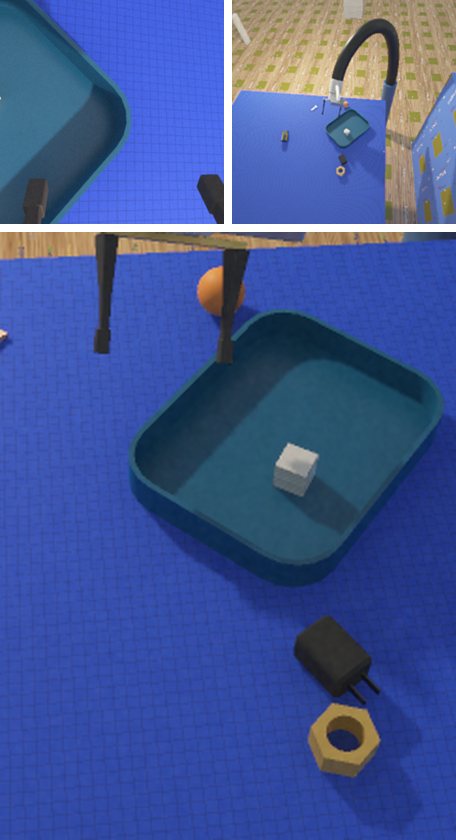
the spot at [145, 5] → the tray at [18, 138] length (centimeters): 18.6
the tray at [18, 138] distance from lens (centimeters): 19.3
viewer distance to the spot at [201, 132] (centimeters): 25.4
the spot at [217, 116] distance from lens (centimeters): 26.4
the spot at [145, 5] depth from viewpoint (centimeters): 25.8
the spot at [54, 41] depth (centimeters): 20.8
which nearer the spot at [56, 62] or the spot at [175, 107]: spot at [56, 62]
